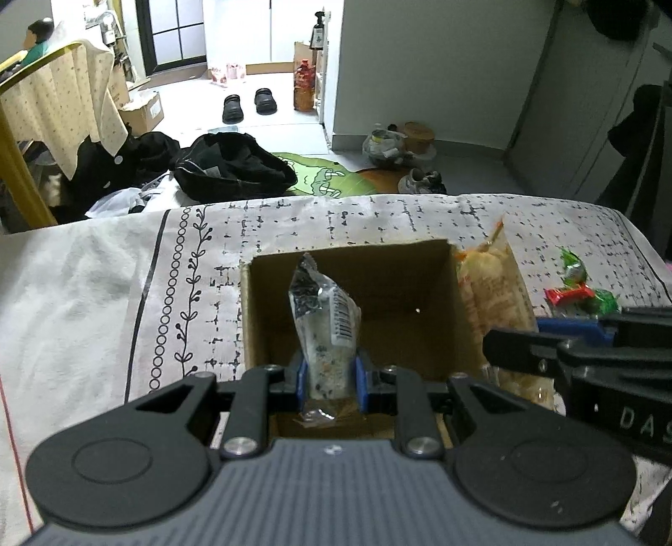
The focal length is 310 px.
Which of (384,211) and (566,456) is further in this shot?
(384,211)

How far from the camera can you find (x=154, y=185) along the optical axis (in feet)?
2.94

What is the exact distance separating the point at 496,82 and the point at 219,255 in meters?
1.41

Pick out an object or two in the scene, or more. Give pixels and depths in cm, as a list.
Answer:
- barcode [342, 318]: 14.1 cm
- open cardboard box [420, 273]: 24.5 cm

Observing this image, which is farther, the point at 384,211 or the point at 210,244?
the point at 384,211

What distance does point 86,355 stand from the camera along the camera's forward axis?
0.803ft

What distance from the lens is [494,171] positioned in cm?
130.5

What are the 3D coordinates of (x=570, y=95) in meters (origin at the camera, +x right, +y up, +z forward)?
(0.987, 0.766, 0.832)

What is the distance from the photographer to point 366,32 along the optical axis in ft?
2.90

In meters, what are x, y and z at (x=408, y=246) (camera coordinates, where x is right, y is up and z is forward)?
(0.056, 0.025, 0.225)

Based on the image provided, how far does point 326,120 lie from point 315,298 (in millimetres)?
1378

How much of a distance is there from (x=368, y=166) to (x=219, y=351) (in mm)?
1126

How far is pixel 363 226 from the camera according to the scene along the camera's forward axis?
36.3 cm

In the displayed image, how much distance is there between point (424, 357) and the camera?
0.26 metres

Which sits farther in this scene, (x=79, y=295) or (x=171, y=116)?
(x=171, y=116)

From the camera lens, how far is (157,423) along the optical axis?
0.06 metres

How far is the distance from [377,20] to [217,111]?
1.05 m

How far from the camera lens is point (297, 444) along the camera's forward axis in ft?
0.20
